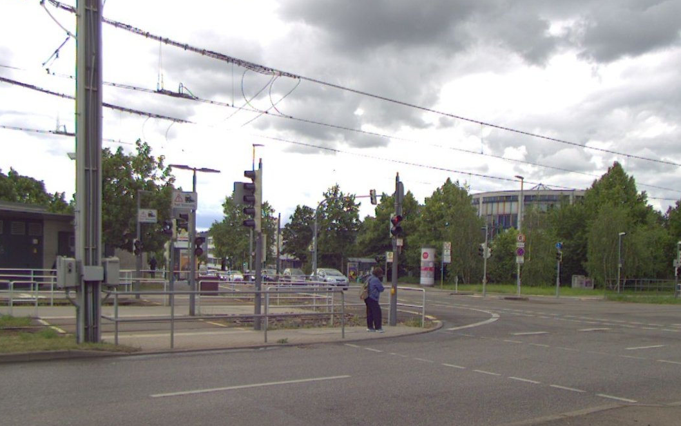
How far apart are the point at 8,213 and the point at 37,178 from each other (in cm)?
3361

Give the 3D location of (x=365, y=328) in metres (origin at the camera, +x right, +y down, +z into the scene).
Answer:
(0.57, 2.57, 14.63)

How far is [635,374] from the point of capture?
9.39 meters

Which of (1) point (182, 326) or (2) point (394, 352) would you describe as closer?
(2) point (394, 352)

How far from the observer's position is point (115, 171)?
3038cm

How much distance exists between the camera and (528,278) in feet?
188

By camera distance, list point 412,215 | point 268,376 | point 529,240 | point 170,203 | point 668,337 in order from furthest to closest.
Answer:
point 412,215
point 529,240
point 170,203
point 668,337
point 268,376

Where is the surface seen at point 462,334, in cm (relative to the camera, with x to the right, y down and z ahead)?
(270, 262, 1418)

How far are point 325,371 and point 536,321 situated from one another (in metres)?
11.8

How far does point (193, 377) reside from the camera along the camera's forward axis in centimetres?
801

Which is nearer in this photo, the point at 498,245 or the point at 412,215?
the point at 498,245

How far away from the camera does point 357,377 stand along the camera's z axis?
8339 mm

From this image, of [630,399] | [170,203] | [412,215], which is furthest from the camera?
[412,215]

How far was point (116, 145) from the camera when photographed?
3117cm

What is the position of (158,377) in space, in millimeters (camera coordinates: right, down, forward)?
(-2331, 2003, 7794)

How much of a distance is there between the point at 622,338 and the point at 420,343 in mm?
5205

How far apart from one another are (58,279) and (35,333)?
6.82 ft

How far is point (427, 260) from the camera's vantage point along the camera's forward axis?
66060 millimetres

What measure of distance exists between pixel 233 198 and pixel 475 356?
690 centimetres

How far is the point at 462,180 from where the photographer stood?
210ft

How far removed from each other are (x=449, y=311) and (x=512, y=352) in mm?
10215

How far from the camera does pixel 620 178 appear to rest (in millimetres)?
69245

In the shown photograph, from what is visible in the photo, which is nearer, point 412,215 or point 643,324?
point 643,324
